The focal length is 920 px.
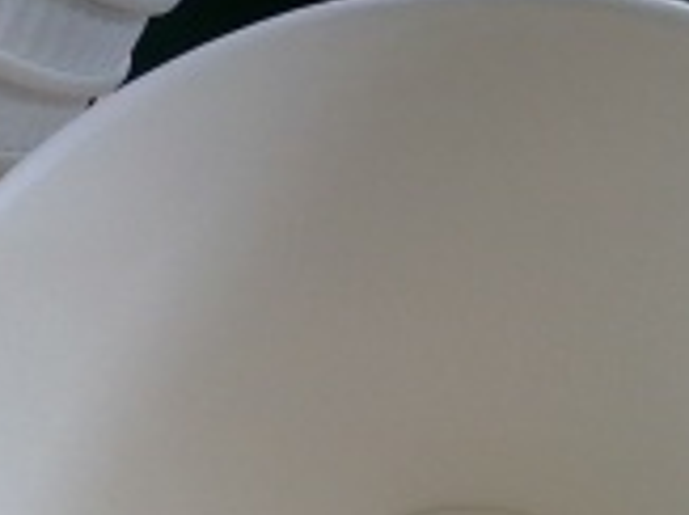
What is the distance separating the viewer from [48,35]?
0.393 ft

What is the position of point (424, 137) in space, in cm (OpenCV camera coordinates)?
(0.8, -1.3, 10.2)

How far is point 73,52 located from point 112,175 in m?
0.039

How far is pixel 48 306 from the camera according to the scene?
91 millimetres

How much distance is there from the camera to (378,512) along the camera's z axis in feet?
0.381

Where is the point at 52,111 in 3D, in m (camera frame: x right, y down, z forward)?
(-0.042, -0.021, 0.133)

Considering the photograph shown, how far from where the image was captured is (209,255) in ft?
0.335

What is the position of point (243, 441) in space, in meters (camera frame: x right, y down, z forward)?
(-0.012, 0.022, 0.107)

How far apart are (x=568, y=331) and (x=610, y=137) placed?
2.2cm

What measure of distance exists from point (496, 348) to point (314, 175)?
29 millimetres

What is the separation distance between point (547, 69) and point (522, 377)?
34mm

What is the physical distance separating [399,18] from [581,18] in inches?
0.71

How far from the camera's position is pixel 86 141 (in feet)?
0.304

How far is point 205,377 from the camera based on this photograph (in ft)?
0.340

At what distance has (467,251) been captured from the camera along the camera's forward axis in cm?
10.6

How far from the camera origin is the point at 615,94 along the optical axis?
3.72 inches

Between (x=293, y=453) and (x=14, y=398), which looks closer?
(x=14, y=398)

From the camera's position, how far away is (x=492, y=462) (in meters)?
0.113
